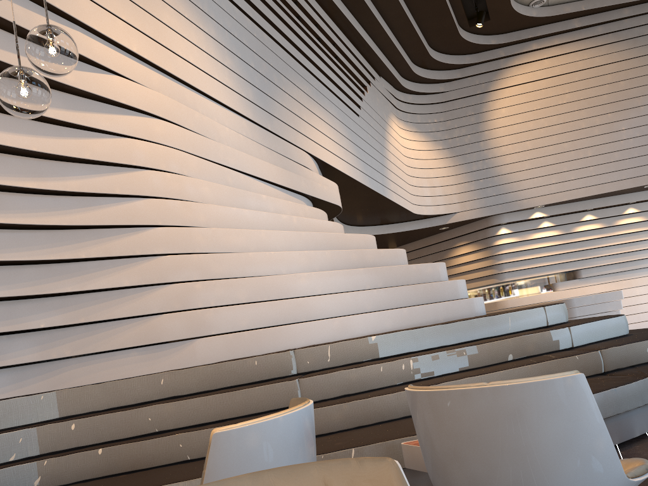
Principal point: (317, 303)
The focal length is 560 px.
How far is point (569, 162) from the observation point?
1034cm

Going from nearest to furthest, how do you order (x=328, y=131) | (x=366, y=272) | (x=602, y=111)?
(x=366, y=272), (x=328, y=131), (x=602, y=111)

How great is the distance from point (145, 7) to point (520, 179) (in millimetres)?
8458

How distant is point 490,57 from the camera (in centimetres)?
1050

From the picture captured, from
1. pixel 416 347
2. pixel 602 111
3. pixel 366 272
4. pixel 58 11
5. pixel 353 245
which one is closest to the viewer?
pixel 58 11

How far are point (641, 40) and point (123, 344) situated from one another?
434 inches

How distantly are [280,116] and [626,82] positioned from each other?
8.05 m

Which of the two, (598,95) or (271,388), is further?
(598,95)

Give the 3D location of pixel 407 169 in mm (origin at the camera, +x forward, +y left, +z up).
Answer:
(10154, -1632, 2440)

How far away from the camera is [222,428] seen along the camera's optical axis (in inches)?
60.3

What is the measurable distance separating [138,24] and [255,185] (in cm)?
145

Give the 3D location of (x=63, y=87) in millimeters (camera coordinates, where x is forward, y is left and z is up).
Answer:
(3041, 1384, 1179)

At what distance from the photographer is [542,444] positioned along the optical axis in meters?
1.48

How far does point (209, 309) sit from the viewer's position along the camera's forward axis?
3.56 metres

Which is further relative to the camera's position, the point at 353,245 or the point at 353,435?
the point at 353,245

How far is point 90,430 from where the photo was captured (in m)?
3.19

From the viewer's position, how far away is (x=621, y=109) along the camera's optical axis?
10204mm

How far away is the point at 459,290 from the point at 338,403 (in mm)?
1975

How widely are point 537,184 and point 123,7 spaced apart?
8804mm

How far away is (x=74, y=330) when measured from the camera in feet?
10.7

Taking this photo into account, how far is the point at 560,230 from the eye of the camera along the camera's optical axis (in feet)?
35.9

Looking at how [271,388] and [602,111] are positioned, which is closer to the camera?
[271,388]

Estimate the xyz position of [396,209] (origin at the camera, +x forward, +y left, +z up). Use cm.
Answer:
(948, -134, 160)
